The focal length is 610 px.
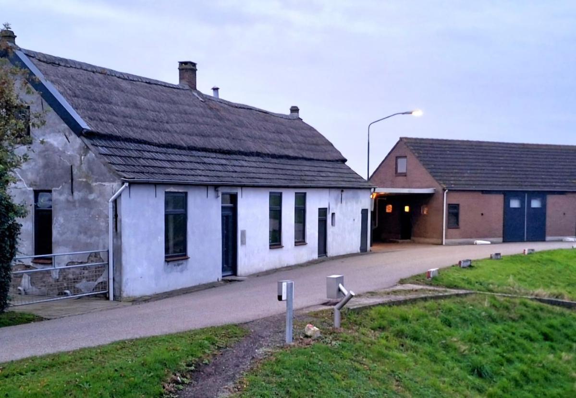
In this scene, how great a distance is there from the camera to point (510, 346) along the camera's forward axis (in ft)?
47.2

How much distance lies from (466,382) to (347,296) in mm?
2995

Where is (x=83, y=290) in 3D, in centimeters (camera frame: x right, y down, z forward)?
(-516, 231, 1547)

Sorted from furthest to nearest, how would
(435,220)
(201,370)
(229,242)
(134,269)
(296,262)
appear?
1. (435,220)
2. (296,262)
3. (229,242)
4. (134,269)
5. (201,370)

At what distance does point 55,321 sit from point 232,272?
26.1 feet

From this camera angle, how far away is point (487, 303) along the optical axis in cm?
1614

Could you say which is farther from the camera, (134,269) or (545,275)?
(545,275)

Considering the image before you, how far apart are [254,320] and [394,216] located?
2519 centimetres

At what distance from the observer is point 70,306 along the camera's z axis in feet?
47.0

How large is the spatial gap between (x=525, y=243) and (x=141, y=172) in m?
25.2

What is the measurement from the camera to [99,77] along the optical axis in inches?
755

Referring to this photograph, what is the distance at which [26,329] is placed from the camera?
452 inches

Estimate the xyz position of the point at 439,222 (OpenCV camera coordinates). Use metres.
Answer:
(8.28, 1.27, 33.47)

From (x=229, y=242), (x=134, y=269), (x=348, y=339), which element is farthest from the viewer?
(x=229, y=242)

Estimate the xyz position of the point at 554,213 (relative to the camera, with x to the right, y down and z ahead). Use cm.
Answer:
(1577, 84, 3625)

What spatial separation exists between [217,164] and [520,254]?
14.1 metres

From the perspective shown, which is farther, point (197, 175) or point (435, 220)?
point (435, 220)

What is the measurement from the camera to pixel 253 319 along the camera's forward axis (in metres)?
12.1

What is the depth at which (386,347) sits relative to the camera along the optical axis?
1179cm

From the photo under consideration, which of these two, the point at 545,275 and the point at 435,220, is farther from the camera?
the point at 435,220

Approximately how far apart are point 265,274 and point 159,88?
781 centimetres

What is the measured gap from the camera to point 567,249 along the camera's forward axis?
29.0m

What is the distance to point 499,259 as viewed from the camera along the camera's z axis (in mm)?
24203
